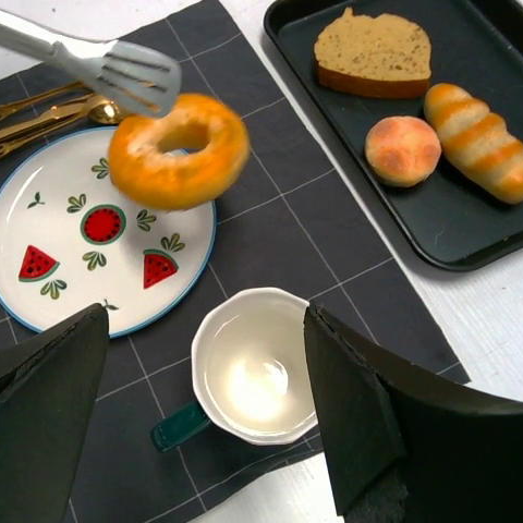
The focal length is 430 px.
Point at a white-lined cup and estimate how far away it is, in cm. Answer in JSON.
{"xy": [256, 365], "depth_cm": 32.8}
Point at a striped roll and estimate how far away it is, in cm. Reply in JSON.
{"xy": [481, 142], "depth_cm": 35.3}
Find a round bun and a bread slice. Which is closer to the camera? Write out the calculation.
Round bun: at (402, 149), depth ≈ 36.0 cm
Bread slice: at (373, 52), depth ≈ 41.7 cm
Comparison: 36.0 < 41.7
Answer: round bun
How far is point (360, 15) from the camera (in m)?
0.464
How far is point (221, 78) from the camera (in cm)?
44.3
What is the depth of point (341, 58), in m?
0.416
